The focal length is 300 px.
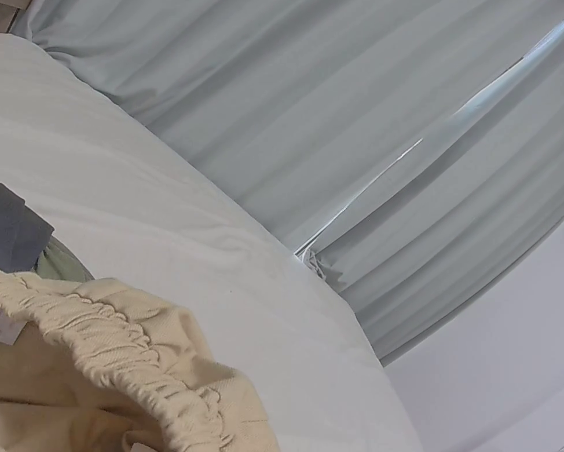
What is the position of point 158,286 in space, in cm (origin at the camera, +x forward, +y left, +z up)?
(35.1, 15.4, -7.2)

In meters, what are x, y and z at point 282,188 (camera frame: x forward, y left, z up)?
(1.297, -0.003, 0.156)

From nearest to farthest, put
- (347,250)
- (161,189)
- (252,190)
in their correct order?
1. (161,189)
2. (252,190)
3. (347,250)

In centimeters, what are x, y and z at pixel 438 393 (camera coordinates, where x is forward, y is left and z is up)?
(183.8, -116.4, -109.2)

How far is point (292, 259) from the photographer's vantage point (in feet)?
4.22

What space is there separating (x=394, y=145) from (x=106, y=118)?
1.11 meters

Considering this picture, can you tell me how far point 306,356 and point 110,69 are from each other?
1.03 m

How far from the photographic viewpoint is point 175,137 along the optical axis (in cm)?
105.6

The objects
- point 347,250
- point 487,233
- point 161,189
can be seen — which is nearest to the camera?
point 161,189

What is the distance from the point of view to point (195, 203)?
29.41 inches

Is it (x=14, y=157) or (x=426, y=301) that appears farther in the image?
(x=426, y=301)

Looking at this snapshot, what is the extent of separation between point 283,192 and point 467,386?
1821 millimetres

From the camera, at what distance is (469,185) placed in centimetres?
151.6

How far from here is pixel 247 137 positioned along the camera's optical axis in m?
1.15

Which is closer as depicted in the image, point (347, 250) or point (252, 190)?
point (252, 190)

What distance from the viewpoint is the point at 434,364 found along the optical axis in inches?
77.33

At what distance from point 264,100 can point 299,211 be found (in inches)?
19.46

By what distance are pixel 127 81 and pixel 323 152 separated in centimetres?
76.7

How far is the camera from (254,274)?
704 mm

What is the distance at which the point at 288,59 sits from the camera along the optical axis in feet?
3.44

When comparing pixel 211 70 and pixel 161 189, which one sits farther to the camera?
pixel 211 70

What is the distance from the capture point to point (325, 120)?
47.01 inches

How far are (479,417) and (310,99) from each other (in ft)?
7.07
